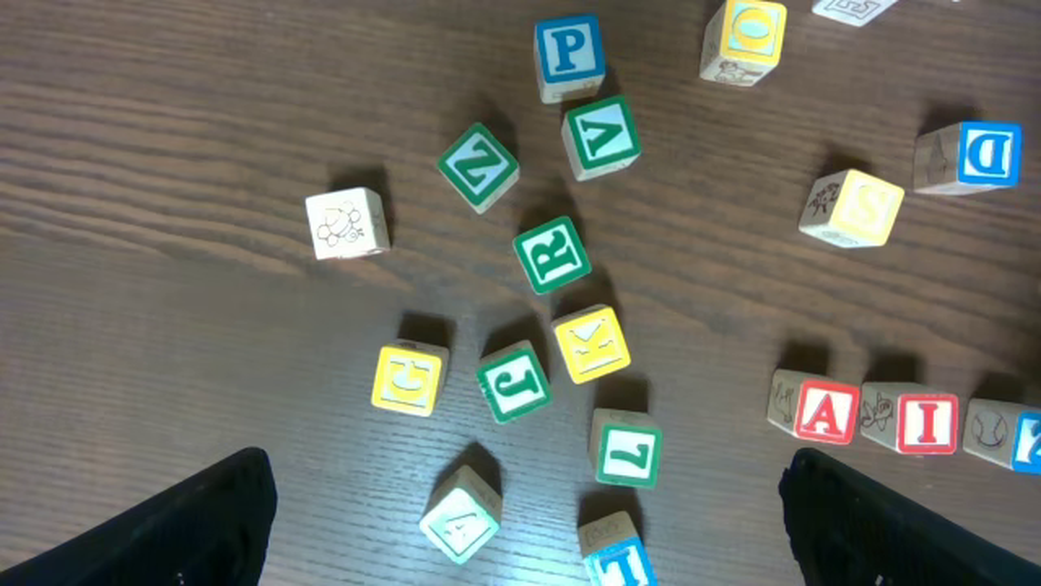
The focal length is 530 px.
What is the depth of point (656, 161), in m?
0.283
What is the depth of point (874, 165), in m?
0.284
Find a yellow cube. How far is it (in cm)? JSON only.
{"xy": [588, 331], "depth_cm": 25.6}
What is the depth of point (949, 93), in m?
0.283
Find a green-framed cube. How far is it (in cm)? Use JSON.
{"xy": [479, 165], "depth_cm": 25.2}
